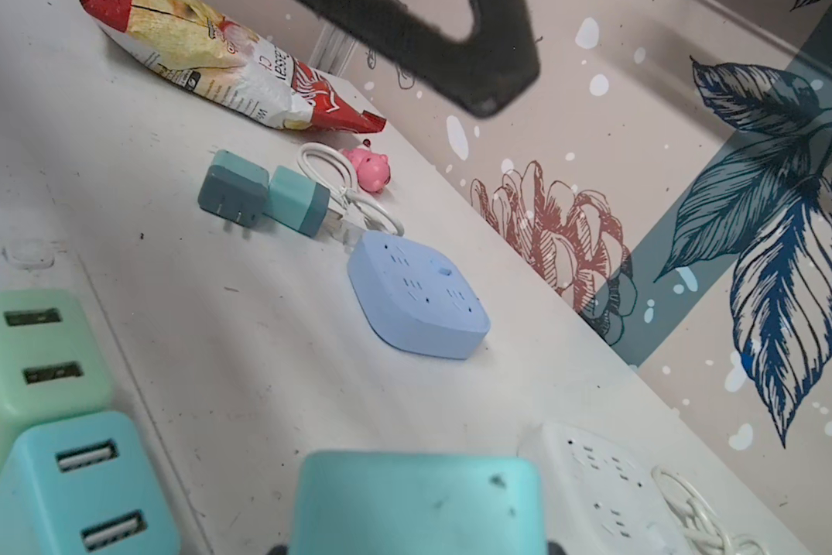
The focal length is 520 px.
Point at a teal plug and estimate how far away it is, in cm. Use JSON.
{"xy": [296, 196], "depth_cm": 38.7}
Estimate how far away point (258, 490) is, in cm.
22.4
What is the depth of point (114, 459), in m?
0.123
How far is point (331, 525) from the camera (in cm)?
8.0
